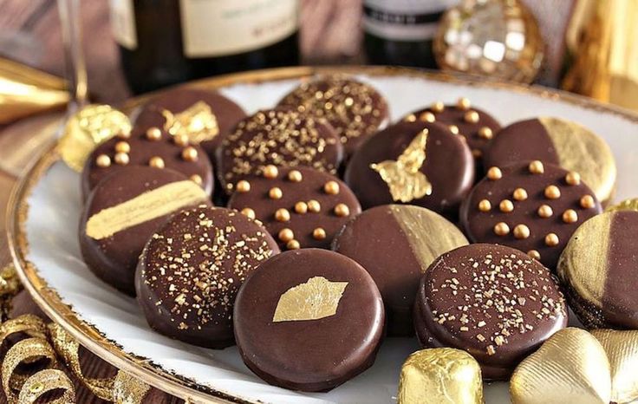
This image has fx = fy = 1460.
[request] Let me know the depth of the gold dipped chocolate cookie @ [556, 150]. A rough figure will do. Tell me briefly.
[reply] The gold dipped chocolate cookie @ [556, 150] has a depth from the camera of 0.56 m.
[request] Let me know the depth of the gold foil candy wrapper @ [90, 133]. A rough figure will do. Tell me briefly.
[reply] The gold foil candy wrapper @ [90, 133] has a depth from the camera of 0.59 m.
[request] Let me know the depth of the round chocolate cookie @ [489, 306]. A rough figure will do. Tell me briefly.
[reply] The round chocolate cookie @ [489, 306] has a depth from the camera of 0.47 m.
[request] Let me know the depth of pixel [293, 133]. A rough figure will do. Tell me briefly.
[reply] Pixel [293, 133] has a depth from the camera of 0.58 m.
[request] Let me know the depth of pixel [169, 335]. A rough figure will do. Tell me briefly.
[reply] Pixel [169, 335] has a depth from the camera of 0.50 m.
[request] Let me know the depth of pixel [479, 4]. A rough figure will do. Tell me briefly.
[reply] Pixel [479, 4] has a depth from the camera of 0.68 m.
